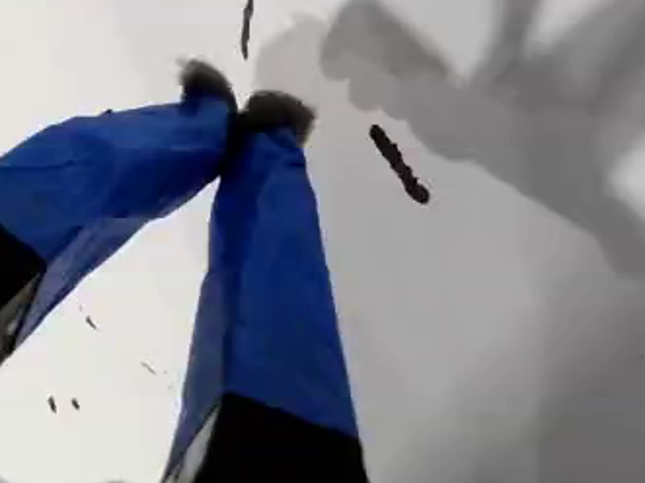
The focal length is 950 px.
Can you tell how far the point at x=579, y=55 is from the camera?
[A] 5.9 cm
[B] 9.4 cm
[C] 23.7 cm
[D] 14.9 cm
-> [D] 14.9 cm
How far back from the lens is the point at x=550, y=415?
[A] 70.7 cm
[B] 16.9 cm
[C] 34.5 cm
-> [B] 16.9 cm
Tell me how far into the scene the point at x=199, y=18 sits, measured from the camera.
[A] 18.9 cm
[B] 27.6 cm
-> [A] 18.9 cm
